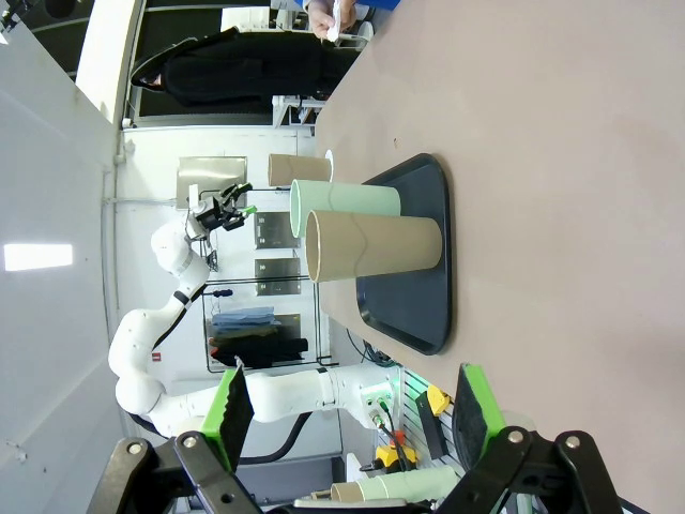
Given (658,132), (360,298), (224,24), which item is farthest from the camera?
(224,24)

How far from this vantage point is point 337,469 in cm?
477.3

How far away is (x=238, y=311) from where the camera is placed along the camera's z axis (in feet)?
13.47

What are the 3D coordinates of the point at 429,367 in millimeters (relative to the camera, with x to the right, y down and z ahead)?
(114, 133, 512)

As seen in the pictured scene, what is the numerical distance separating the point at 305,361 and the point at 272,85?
300.0cm

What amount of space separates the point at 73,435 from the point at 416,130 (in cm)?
330.8

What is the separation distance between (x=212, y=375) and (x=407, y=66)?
13.606 ft

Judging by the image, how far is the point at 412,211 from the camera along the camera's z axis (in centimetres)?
54.2

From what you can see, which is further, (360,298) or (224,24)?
(224,24)

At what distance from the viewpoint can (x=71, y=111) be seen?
8.035 feet

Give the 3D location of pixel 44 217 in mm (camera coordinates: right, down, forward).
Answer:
(-2187, -382, 2203)

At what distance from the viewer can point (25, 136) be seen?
1783 millimetres

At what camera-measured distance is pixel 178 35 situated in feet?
12.33

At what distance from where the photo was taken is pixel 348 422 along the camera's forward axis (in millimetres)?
4481

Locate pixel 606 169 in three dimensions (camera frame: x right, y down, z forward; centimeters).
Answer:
(19.1, -7.4, 23.4)

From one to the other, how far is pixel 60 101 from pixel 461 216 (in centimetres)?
319.0

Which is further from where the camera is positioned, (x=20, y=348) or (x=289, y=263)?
(x=289, y=263)

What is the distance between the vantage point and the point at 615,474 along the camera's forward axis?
215 millimetres

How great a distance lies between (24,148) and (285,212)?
287.9 centimetres

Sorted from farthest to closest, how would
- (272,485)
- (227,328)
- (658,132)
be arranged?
(272,485) → (227,328) → (658,132)

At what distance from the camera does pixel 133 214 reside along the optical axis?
3858 millimetres

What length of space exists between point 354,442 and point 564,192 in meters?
4.50

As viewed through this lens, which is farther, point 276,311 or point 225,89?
point 276,311
